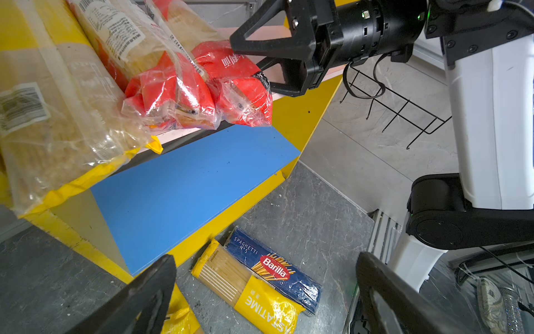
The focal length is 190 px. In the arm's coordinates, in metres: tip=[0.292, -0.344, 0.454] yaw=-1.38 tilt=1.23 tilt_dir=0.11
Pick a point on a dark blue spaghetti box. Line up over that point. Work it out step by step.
Dark blue spaghetti box: at (288, 280)
Where the gripper would land: (217, 329)
Gap right in the image ≈ 0.156 m
Gap up in the image ≈ 0.085 m
Image right, in the arm's axes = (cos(yaw), sin(yaw)) = (cos(-1.38), sin(-1.38)) = (0.190, -0.982)
Image up, in the arm's axes = (-sin(yaw), cos(yaw)) = (0.982, 0.190)
Move = gap right · image right + gap up · image up = 0.156 · (0.190, -0.982) + 0.085 · (0.982, 0.190) = (0.113, -0.137) m
New position = tip + move = (0.292, -0.344) + (0.113, -0.137) = (0.405, -0.481) m
Distance to move = √(0.113² + (-0.137)²) = 0.178 m
Lined up before the move (within 0.02 m)? 0.178 ≥ 0.02, so no
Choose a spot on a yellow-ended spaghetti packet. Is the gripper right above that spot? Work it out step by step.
Yellow-ended spaghetti packet: at (271, 312)
Where the gripper would land: (217, 329)
Gap right in the image ≈ 0.114 m
Gap up in the image ≈ 0.026 m
Image right, in the arm's axes = (cos(yaw), sin(yaw)) = (cos(-1.38), sin(-1.38)) = (0.190, -0.982)
Image up, in the arm's axes = (-sin(yaw), cos(yaw)) = (0.982, 0.190)
Move = gap right · image right + gap up · image up = 0.114 · (0.190, -0.982) + 0.026 · (0.982, 0.190) = (0.047, -0.107) m
New position = tip + move = (0.292, -0.344) + (0.047, -0.107) = (0.339, -0.451) m
Distance to move = √(0.047² + (-0.107)²) = 0.117 m
Lined up (within 0.02 m)? 0.117 ≥ 0.02, so no
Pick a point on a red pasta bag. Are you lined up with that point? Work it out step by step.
Red pasta bag: at (238, 84)
Where the gripper would land: (217, 329)
Gap right in the image ≈ -0.029 m (measured in the arm's xy plane; from this camera angle, the point appears right of the landing spot)
Gap up in the image ≈ 0.130 m
Image right, in the arm's axes = (cos(yaw), sin(yaw)) = (cos(-1.38), sin(-1.38)) = (0.190, -0.982)
Image up, in the arm's axes = (-sin(yaw), cos(yaw)) = (0.982, 0.190)
Move = gap right · image right + gap up · image up = -0.029 · (0.190, -0.982) + 0.130 · (0.982, 0.190) = (0.122, 0.053) m
New position = tip + move = (0.292, -0.344) + (0.122, 0.053) = (0.414, -0.291) m
Distance to move = √(0.122² + 0.053²) = 0.133 m
Lined up (within 0.02 m)? 0.133 ≥ 0.02, so no
